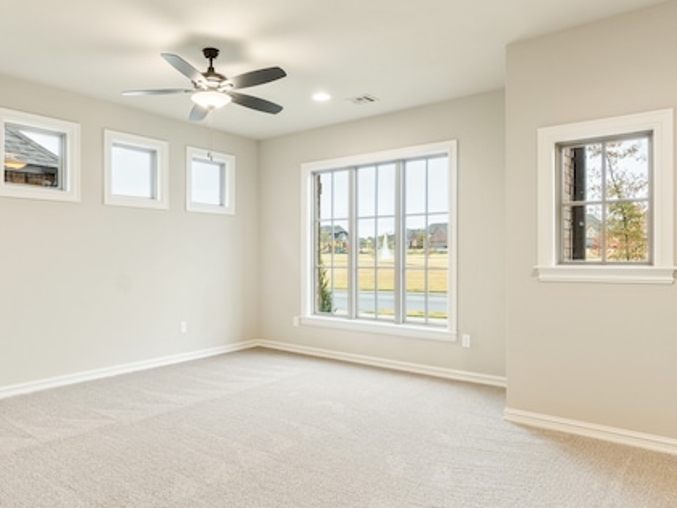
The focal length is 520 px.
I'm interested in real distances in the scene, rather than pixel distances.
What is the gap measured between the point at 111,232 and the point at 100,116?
1.19 meters

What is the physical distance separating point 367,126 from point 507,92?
7.26 ft

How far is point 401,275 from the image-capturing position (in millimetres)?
5930

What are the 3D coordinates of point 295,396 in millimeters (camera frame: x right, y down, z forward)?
(-395, 1263, 4571)

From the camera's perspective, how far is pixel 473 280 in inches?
210

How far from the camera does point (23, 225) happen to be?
4469mm

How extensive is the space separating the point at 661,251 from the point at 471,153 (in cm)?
221

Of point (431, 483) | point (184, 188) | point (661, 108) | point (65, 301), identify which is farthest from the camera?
point (184, 188)

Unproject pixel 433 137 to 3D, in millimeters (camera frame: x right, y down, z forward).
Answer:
(979, -1225, 5552)

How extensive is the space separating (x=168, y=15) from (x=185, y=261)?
3.20 metres

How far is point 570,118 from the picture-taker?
379 cm

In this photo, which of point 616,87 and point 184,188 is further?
point 184,188

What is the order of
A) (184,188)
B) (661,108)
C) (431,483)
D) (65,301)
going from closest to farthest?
(431,483) < (661,108) < (65,301) < (184,188)

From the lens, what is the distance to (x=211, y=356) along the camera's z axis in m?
6.18

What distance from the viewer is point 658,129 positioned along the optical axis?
3.49 metres

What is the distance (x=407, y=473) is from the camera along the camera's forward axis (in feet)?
9.94

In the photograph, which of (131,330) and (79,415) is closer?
(79,415)

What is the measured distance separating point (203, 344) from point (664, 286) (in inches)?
184

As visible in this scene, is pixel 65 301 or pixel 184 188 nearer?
pixel 65 301

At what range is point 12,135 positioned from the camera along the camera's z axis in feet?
14.7

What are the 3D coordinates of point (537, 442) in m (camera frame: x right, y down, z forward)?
(1.31, 1.26, 3.58)

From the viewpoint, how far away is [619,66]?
11.9 ft

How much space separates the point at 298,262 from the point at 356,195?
3.73ft
